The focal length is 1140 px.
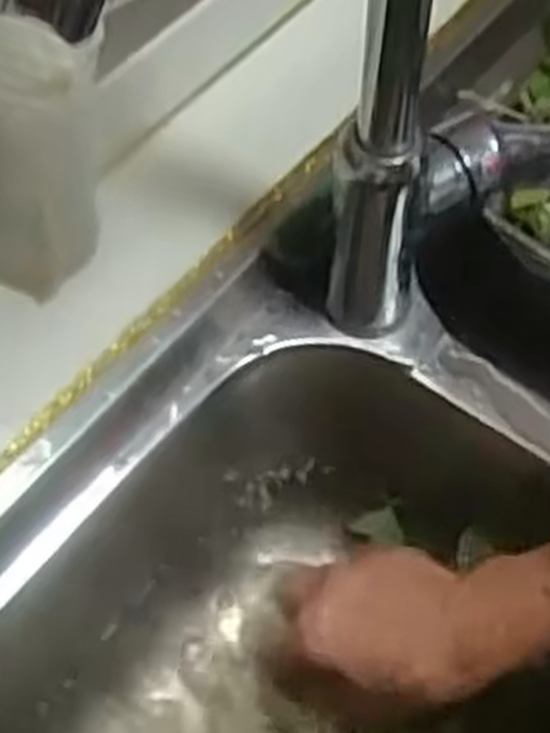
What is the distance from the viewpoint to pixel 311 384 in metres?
0.592

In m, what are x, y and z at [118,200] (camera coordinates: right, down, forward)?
(-0.080, -0.085, 0.587)

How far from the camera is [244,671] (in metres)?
0.596

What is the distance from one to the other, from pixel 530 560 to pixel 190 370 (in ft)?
0.604

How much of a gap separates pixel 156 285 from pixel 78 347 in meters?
0.049

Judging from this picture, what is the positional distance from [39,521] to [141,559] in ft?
0.420

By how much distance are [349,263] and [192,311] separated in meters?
0.084

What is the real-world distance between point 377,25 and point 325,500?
31.4 centimetres

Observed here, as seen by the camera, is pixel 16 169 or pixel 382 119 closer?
pixel 16 169

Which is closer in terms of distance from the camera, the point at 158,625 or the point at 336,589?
the point at 336,589

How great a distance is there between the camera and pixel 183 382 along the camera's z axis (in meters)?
0.558

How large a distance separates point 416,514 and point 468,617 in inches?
6.23

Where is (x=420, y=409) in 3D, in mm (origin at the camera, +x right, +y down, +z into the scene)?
(74, 21, 576)

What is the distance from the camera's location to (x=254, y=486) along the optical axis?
0.655 meters

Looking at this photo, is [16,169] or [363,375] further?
[363,375]

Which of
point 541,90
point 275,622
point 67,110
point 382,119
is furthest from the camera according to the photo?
point 541,90

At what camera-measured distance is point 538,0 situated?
718mm

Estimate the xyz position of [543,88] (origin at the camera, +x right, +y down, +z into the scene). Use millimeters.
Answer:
(160, -165, 658)

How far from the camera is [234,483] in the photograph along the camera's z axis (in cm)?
65.3

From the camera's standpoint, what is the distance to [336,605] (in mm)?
534

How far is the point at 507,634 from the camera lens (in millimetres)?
473

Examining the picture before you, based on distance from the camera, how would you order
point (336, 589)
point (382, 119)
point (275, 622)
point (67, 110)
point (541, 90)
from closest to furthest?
point (67, 110)
point (382, 119)
point (336, 589)
point (275, 622)
point (541, 90)

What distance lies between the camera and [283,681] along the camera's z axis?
59.3cm
